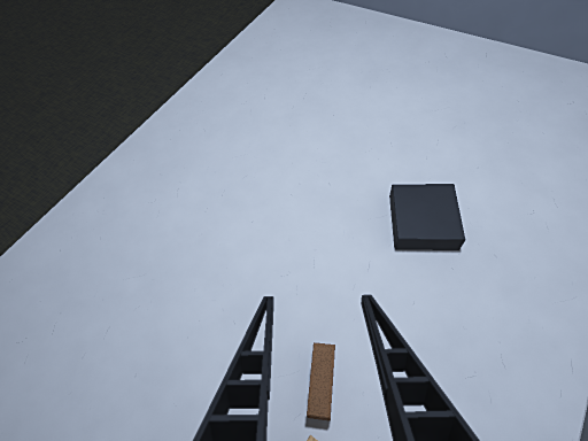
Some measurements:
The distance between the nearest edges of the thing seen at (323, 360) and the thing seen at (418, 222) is 120 mm.
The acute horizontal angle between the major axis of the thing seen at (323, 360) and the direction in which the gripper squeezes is 82°.
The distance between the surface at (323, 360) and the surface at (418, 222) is 165 mm.
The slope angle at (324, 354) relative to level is 0°.
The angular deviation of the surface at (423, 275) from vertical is 90°.
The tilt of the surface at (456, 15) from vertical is 0°.
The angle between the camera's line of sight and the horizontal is 58°.
